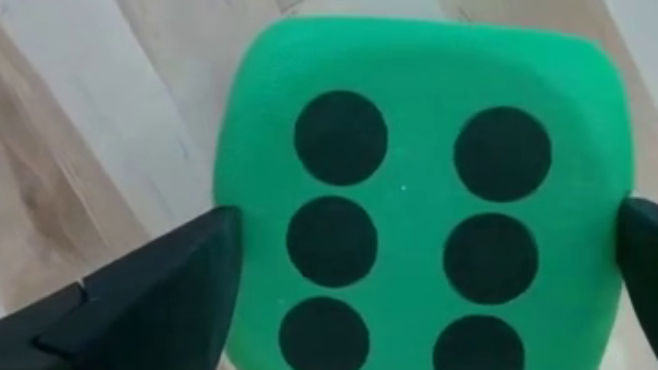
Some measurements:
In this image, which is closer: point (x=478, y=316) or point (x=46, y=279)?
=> point (x=478, y=316)
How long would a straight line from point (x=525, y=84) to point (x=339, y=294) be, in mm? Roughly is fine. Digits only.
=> 50
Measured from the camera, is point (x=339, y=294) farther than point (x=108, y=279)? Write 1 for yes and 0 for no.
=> 1
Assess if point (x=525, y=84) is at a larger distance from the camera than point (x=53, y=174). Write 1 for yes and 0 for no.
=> 0
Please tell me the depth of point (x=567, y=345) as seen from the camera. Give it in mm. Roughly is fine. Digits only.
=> 106
